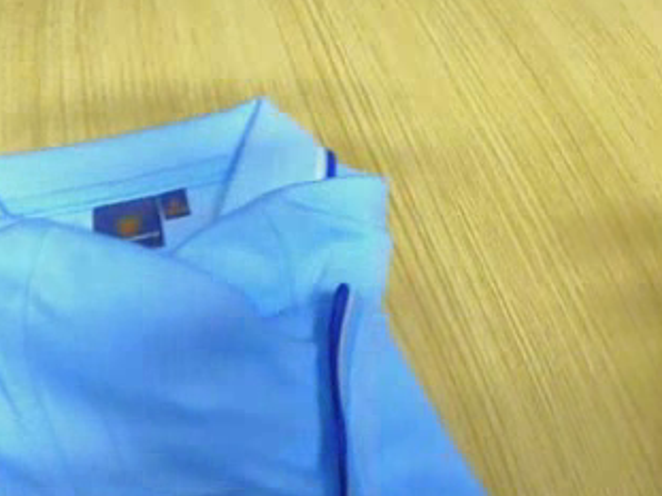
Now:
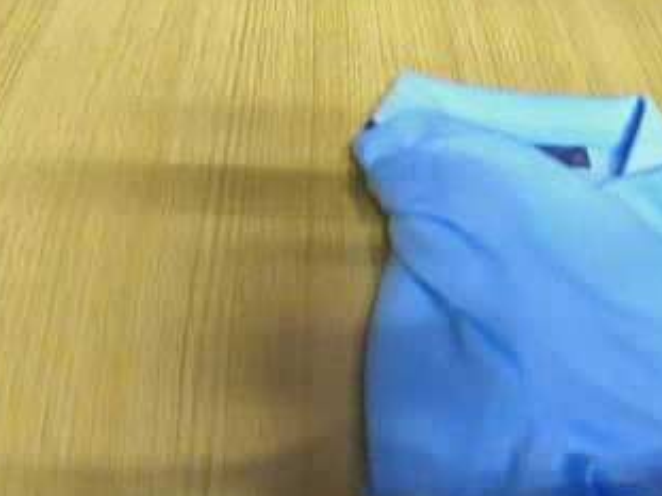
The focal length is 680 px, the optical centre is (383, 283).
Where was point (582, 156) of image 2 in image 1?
[179, 203]
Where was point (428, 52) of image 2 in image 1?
[8, 115]
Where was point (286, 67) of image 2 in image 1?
out of view
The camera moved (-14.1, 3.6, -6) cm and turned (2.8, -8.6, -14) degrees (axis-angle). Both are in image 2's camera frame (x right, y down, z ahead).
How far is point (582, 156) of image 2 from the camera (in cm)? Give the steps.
Same point in image 1: (179, 203)
Lens distortion: too large to triangulate
Depth: about 33.0 cm
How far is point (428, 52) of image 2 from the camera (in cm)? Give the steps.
Same point in image 1: (8, 115)
Lens distortion: too large to triangulate
Depth: about 37.8 cm
